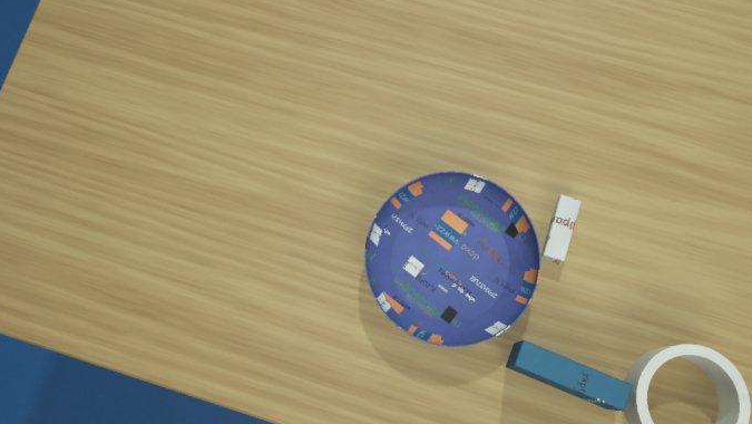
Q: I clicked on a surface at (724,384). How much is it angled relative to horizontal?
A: 90 deg.
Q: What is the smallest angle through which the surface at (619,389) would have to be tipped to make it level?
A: 0 deg.
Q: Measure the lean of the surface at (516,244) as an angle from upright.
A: 53 deg.
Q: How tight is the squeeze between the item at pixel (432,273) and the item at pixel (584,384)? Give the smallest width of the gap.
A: 0.014 m.
